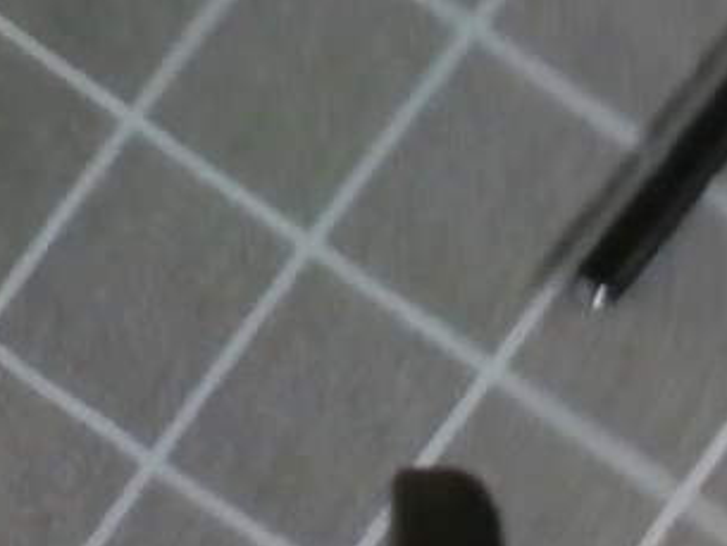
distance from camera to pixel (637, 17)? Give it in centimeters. The z-distance from the camera to pixel (637, 17) is 29.0 cm.
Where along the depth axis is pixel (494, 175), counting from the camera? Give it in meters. Looking through the camera, pixel (494, 175) is about 0.288 m away.
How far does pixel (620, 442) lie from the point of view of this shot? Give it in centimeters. The distance from the camera to pixel (620, 442) is 28.8 cm.
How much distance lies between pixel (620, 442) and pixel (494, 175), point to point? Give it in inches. In the real scene, pixel (620, 442) and pixel (494, 175) are separated by 2.3 in, point to point.
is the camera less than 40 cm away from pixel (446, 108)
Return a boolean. true
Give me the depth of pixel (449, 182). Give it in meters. Looking through the camera, pixel (449, 182) is about 0.288 m away.
